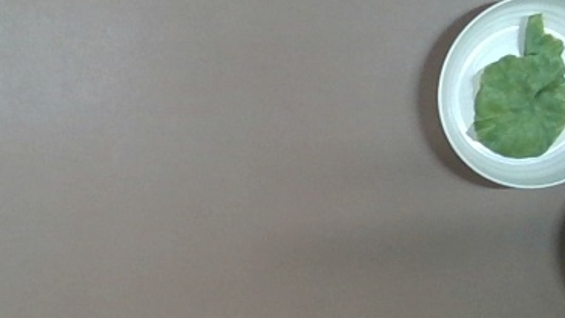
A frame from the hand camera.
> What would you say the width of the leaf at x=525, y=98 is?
116mm
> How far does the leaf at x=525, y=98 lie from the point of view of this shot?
608mm
